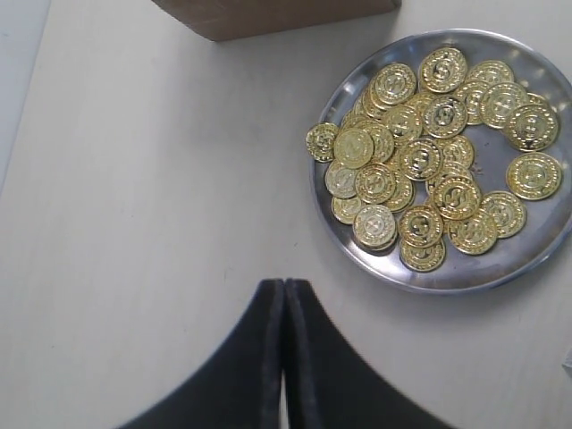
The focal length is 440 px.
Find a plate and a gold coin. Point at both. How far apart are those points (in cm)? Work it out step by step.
Plate: at (513, 256), depth ≈ 31.6 cm
Gold coin: at (533, 173), depth ≈ 31.6 cm
Offset in the image plane ≈ 6.1 cm
Depth offset = 31.6 - 31.6 = 0.0 cm
Straight-line distance = √(offset in the image plane² + depth offset²) = √(6.1² + 0.0²) = 6.1 cm
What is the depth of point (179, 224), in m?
0.46
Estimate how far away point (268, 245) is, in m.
0.41
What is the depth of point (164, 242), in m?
0.47
